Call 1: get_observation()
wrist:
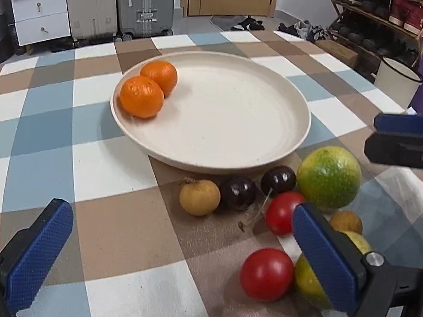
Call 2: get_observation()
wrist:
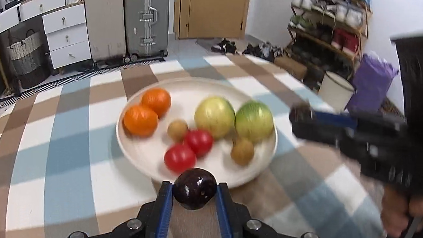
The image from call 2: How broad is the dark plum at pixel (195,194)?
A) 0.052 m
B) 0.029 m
B) 0.029 m
